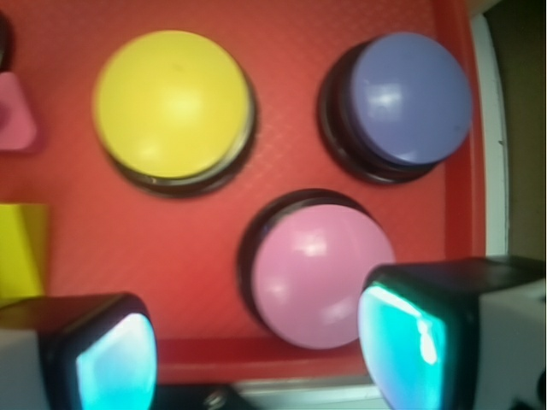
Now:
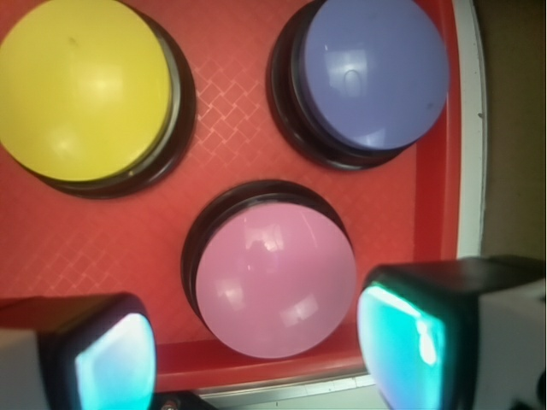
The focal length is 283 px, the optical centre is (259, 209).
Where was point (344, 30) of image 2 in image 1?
[384, 66]
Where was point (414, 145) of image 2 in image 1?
[443, 164]
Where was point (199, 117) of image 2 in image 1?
[259, 135]
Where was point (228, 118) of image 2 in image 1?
[284, 136]
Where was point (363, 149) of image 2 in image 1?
[399, 163]
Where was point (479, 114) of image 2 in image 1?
[500, 142]
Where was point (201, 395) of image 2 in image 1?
[242, 390]
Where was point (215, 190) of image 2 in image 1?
[268, 197]
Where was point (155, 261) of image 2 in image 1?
[212, 258]
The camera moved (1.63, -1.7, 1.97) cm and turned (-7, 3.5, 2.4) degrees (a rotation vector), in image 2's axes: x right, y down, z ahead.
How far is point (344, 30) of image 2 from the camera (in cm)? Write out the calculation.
Match in image 1: (384, 66)
Lens distortion: too large to triangulate
Estimated depth ≈ 10.9 cm
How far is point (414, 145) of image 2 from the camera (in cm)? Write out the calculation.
Match in image 1: (443, 164)
Lens distortion: too large to triangulate
Estimated depth ≈ 15.5 cm
